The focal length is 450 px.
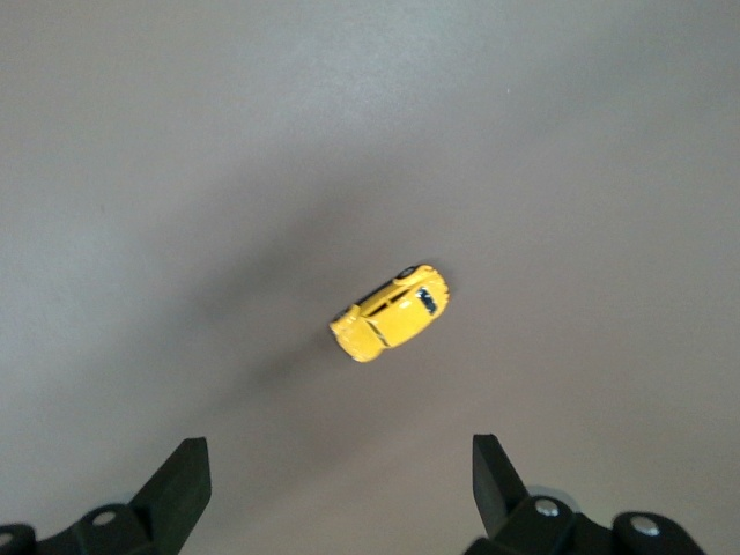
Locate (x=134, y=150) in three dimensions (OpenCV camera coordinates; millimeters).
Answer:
(-185, -100, 346)

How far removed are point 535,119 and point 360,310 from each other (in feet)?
0.707

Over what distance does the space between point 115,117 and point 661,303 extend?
1.656ft

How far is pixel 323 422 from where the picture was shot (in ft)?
1.449

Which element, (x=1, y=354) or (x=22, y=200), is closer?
(x=22, y=200)

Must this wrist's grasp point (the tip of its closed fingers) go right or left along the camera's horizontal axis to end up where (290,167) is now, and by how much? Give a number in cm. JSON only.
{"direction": "left", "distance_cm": 5.5}

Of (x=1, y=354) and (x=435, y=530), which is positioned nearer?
(x=1, y=354)

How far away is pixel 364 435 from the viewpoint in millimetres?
451

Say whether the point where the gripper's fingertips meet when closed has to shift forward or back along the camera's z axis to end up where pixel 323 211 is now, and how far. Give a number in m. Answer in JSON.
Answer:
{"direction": "forward", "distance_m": 0.210}

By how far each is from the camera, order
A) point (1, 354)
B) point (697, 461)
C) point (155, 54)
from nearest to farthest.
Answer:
1. point (155, 54)
2. point (1, 354)
3. point (697, 461)

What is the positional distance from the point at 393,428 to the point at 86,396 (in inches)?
11.52

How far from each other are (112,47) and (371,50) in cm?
18.9

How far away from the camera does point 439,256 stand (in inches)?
15.56

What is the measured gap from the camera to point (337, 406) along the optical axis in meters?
0.437

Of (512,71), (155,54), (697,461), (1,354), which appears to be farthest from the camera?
(697,461)

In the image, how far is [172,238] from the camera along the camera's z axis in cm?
37.0

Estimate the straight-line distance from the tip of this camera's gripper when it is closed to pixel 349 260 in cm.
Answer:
23.9

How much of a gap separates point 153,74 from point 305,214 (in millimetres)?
152

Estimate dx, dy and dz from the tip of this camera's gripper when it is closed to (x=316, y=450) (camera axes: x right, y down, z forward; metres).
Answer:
(-0.046, 0.113, 0.288)

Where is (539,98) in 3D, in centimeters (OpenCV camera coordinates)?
(13.4, -14.5, 35.7)

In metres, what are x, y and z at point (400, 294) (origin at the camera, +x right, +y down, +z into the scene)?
(0.024, 0.013, 0.379)

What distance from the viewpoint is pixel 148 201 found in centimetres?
35.9

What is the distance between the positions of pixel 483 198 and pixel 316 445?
29.0 cm

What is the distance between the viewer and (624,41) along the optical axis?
34.8 cm

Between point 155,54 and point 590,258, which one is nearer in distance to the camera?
point 155,54

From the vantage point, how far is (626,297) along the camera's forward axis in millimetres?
422

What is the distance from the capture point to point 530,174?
0.377 metres
